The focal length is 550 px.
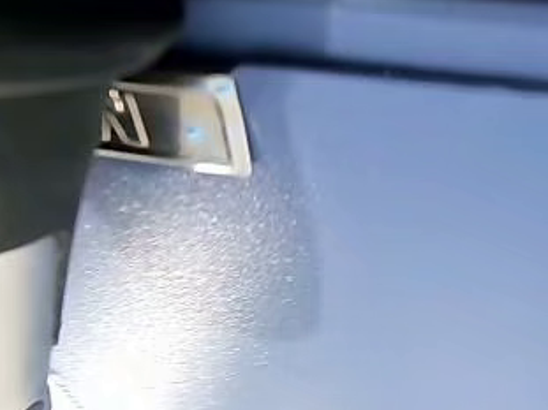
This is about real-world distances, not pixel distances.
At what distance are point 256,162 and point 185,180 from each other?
1.2 centimetres

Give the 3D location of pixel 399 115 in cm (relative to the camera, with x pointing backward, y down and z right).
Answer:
(-7.2, -1.2, 1.6)

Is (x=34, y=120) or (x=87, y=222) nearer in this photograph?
(x=34, y=120)

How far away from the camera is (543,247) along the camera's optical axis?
0.083 m

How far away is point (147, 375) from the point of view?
0.137m

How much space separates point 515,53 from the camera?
0.064m

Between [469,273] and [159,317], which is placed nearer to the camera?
[469,273]

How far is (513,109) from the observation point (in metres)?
0.068

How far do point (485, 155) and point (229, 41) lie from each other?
37 mm

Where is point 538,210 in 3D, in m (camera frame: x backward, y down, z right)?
(-0.078, 0.001, 0.037)

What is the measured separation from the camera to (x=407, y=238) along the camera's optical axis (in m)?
0.087

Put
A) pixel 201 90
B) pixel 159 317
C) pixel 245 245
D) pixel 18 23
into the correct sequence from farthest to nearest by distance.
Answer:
pixel 159 317 → pixel 245 245 → pixel 201 90 → pixel 18 23

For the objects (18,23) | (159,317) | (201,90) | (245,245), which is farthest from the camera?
(159,317)

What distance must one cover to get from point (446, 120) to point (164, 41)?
0.037m

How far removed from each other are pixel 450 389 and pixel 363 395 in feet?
0.059

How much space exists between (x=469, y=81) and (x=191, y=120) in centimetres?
3.8

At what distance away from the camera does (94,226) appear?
0.101 metres

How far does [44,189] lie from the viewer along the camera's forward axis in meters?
0.071

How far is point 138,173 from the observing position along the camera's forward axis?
0.090m

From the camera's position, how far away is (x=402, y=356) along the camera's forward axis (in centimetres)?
10.8

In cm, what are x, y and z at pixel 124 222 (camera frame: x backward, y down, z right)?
(-9.8, 0.3, -2.6)

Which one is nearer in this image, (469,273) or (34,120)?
(34,120)
